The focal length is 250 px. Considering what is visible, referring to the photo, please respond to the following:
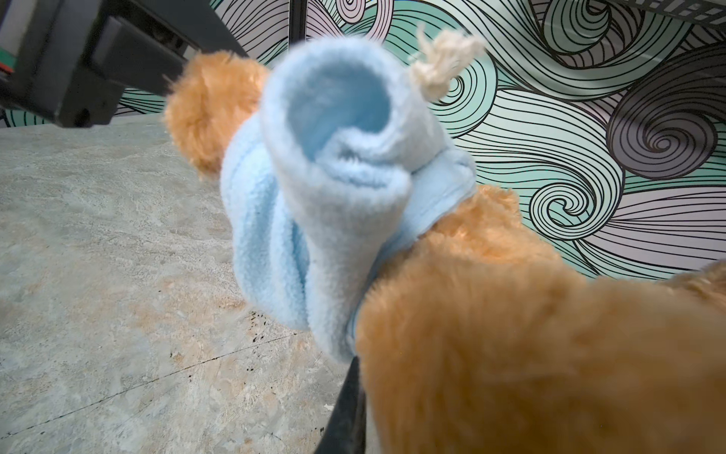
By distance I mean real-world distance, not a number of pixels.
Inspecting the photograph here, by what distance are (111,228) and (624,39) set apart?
707 mm

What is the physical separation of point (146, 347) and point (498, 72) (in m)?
0.60

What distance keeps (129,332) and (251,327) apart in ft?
0.34

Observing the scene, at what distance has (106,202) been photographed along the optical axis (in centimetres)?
32.4

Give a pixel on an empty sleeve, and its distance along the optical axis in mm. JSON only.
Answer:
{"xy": [337, 117], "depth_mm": 53}

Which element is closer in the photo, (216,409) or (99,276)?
(216,409)

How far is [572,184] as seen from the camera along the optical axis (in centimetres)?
45.2

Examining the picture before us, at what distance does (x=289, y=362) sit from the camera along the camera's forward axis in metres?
0.25

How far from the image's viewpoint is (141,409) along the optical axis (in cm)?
19.9

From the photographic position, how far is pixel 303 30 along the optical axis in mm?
672

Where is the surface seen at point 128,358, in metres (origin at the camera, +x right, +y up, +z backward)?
(-0.211, -0.109, -0.219)

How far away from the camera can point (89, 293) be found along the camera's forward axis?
24.7 centimetres

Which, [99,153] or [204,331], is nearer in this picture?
[204,331]

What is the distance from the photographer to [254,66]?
108 mm

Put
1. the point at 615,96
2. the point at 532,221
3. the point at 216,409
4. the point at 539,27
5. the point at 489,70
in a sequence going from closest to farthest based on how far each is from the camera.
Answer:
the point at 216,409 < the point at 615,96 < the point at 539,27 < the point at 489,70 < the point at 532,221

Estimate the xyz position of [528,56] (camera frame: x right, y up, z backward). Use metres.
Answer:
(0.259, 0.261, -0.427)

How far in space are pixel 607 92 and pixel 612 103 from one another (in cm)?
1.8

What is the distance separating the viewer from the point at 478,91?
0.49m
